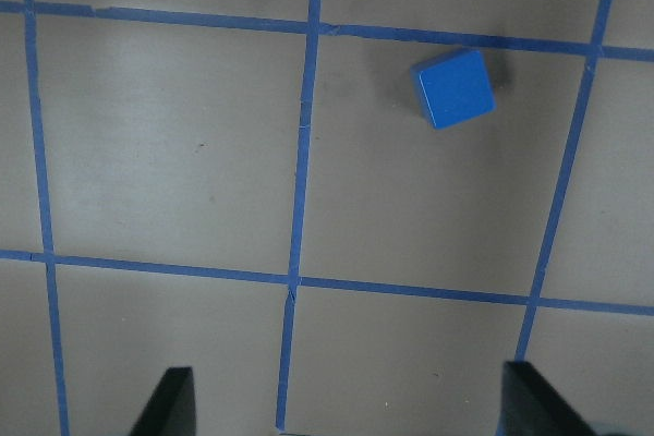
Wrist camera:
* **sideways and up-down TCP shift to the blue block (inches; positive means right and up):** (3.9, 4.6)
* **tool tip to the blue block along axis (inches):** 9.7
